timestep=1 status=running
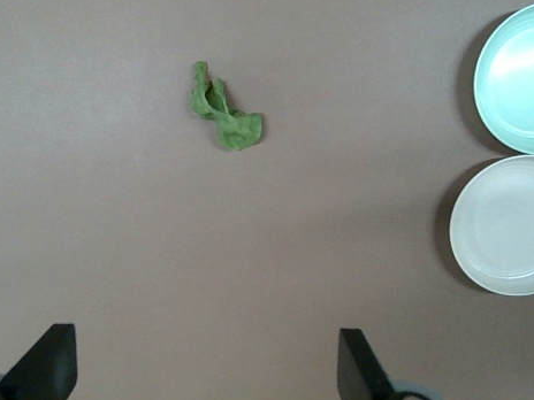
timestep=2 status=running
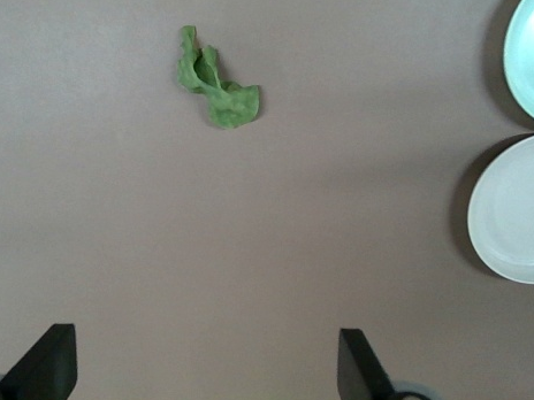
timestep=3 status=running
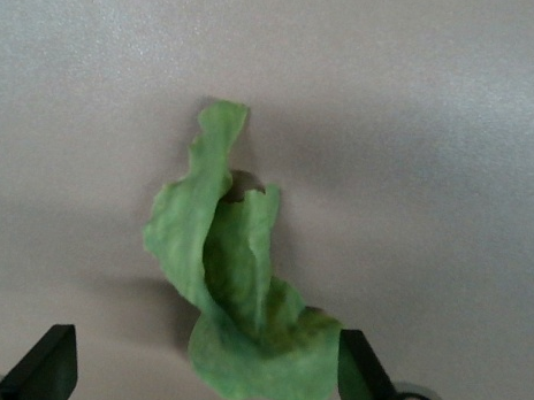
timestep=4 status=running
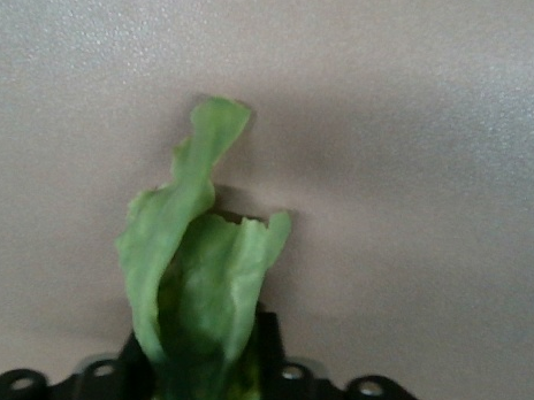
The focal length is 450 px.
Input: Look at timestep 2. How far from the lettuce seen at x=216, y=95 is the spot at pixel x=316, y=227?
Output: The real-world distance between the spot at pixel x=316, y=227 and the lettuce seen at x=216, y=95 is approximately 217 millimetres.
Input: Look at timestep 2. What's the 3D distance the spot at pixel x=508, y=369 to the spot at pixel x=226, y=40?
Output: The spot at pixel x=508, y=369 and the spot at pixel x=226, y=40 are 597 millimetres apart.
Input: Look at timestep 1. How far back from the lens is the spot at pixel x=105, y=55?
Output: From the lens, the spot at pixel x=105, y=55 is about 585 millimetres away.
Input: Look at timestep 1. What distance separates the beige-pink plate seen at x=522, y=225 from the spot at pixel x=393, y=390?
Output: The distance of the beige-pink plate seen at x=522, y=225 from the spot at pixel x=393, y=390 is about 621 millimetres.
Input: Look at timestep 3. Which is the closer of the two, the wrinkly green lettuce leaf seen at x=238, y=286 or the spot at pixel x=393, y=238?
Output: Depth-wise, of the wrinkly green lettuce leaf seen at x=238, y=286 and the spot at pixel x=393, y=238, the nearer is the wrinkly green lettuce leaf seen at x=238, y=286.
